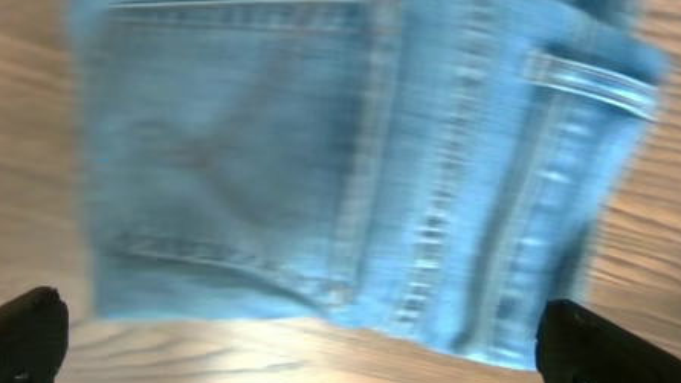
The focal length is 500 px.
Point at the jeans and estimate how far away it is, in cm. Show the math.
Pixel: (370, 74)
Edge pixels: (78, 83), (644, 134)
Apparent size = √((644 - 78)² + (134 - 83)²) = 568 px
Actual size ≈ 32.0 cm
Distance from the camera = focal length × actual size / apparent size = 500 × 32.0 / 568 = 28.2 cm
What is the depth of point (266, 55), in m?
0.264
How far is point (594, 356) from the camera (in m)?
0.077
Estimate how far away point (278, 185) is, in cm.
28.3
